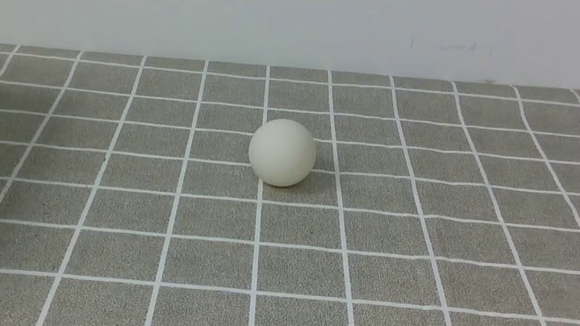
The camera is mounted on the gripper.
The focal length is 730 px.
Seen from the camera, the point at (361,94) lies further off than the point at (293,248) by about 16.3 centimeters.
The point at (222,221) is at a depth of 40.3 centimeters.
From the viewpoint of this photo, the point at (573,26) is 57.8 centimeters away.
